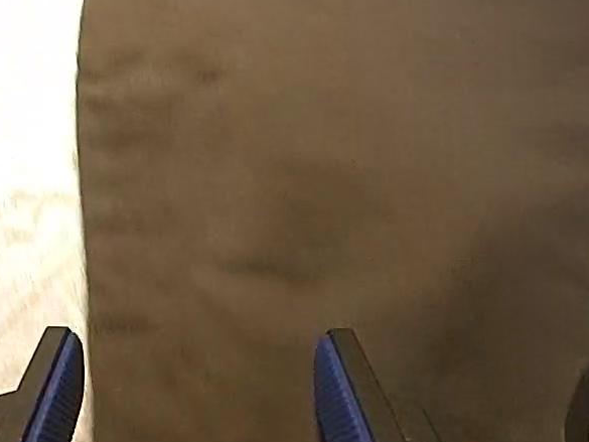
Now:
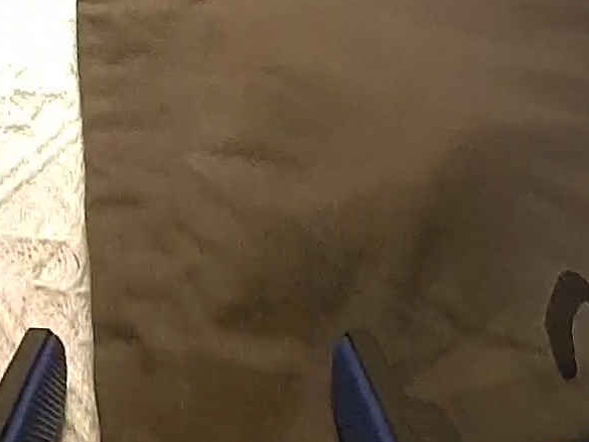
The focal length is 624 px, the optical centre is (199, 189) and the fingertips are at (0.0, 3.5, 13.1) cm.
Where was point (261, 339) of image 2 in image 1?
out of view
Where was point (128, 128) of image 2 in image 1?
[131, 234]
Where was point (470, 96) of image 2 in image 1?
[490, 161]
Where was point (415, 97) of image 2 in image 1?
[436, 176]
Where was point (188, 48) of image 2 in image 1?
[193, 131]
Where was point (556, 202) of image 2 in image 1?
[581, 282]
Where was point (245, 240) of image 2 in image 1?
[253, 364]
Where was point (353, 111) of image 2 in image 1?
[369, 193]
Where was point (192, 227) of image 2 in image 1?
[199, 352]
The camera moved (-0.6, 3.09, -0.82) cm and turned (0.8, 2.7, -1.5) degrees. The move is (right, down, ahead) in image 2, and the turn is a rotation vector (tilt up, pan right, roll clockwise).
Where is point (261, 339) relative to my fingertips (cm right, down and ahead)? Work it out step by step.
In image 1: out of view, so can't triangulate
Estimated depth ≈ 12.6 cm
Right of the camera = (x - centre x) * depth / focal length = (261 - 199) * 12.6 / 624 = 1.3 cm
Down from the camera = (y - centre y) * depth / focal length = (339 - 189) * 12.6 / 624 = 3.0 cm
From the fingertips = (right, down, depth) - fingertips = (1.3, 3.0, 12.6) - (0.0, 3.5, 13.1) = (1.3, -0.5, -0.5) cm
Would the fingertips close on that exact spot? yes
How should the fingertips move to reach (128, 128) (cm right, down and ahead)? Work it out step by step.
In image 1: (131, 234)
Lens distortion: small
With the camera's turn undone = (131, 234) rotated by (-0.8, -2.7, 1.5) degrees = (100, 241)
Shift in y = 241 - 128 = 113 px
Pixels from centre = 241 - 189 = 52 px
Depth = (focal length * move down - pixels from centre * move ahead) / shift = (624 * 3.09 - 52 * (-0.82)) / 113 = (1928.16 - (-42.64)) / 113 = 1970.8 / 113 = 17.4 cm
Right of the camera = (x - centre x) * depth / focal length = (128 - 199) * 17.4 / 624 = -2.0 cm
Down from the camera = (y - centre y) * depth / focal length = (128 - 189) * 17.4 / 624 = -1.7 cm
From the fingertips = (right, down, depth) - fingertips = (-2.0, -1.7, 17.4) - (0.0, 3.5, 13.1) = (-2.0, -5.2, 4.3) cm
Would the fingertips close on that exact spot? no
